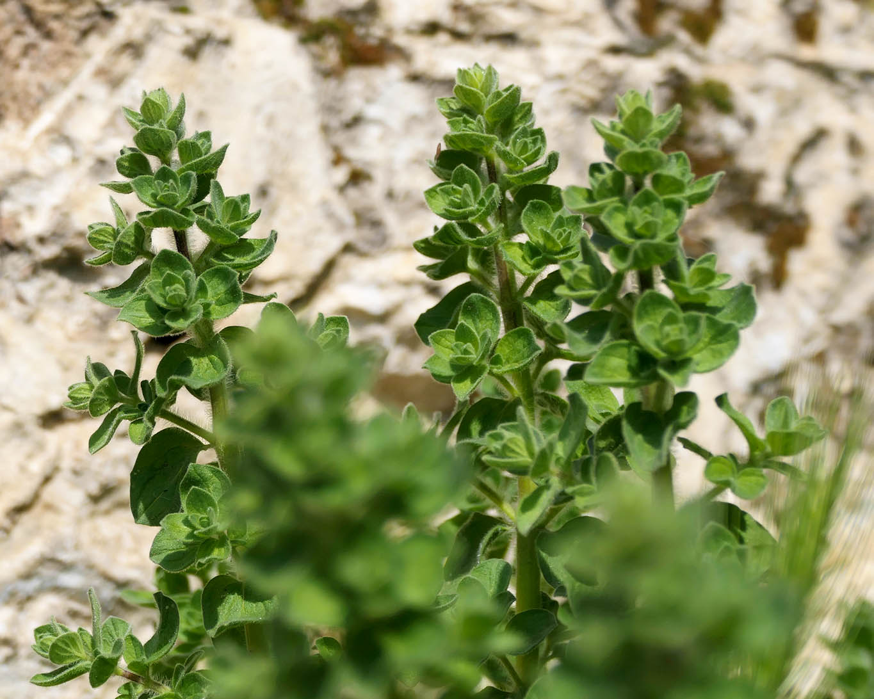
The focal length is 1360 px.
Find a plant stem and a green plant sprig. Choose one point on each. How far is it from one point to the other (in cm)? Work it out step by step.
Plant stem: pixel (526, 481), depth ≈ 31.9 cm
Green plant sprig: pixel (603, 341), depth ≈ 27.4 cm
Offset in the image plane ≈ 3.5 cm
Depth offset = 31.9 - 27.4 = 4.5 cm
Total distance = √(offset in the image plane² + depth offset²) = √(3.5² + 4.5²) = 5.7 cm
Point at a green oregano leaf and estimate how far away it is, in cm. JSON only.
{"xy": [161, 474], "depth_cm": 32.0}
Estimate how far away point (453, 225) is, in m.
0.310
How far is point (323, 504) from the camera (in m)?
0.221
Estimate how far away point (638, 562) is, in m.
0.218
